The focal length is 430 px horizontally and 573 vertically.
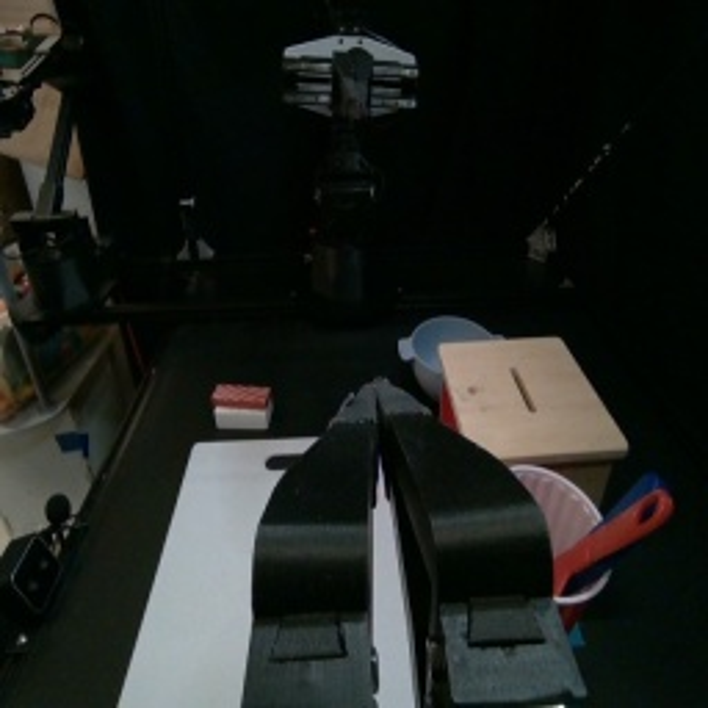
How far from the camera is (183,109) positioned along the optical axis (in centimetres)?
78.4

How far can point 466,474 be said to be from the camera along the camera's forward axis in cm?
8.6

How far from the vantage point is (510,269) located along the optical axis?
89.0 cm

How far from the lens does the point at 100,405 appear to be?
0.918 m

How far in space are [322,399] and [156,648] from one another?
1.026 ft

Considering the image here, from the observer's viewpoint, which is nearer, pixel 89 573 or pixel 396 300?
pixel 89 573

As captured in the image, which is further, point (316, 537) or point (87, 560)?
point (87, 560)

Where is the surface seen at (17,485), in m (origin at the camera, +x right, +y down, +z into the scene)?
(-0.682, 0.197, 0.861)

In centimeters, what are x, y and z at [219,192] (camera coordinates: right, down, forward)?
(-26.8, -23.9, 84.5)

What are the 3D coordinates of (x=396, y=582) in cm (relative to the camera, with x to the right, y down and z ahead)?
(4.0, 16.9, 42.7)

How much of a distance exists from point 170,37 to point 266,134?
0.196 metres

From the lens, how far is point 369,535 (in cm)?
7.3

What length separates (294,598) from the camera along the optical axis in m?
0.070

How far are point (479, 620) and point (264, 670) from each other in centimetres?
3.4

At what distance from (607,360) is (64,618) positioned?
2.467ft

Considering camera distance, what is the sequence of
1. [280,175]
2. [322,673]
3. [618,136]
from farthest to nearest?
[280,175]
[618,136]
[322,673]

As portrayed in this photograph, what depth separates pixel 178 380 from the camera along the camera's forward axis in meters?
0.663

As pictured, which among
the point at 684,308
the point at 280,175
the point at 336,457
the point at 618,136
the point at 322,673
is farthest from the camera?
the point at 280,175

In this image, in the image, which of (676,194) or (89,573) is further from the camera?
(676,194)

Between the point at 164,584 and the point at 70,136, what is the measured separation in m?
0.609

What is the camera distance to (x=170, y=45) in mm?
743

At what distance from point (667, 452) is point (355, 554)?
0.621 metres

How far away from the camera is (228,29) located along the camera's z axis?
2.409 ft
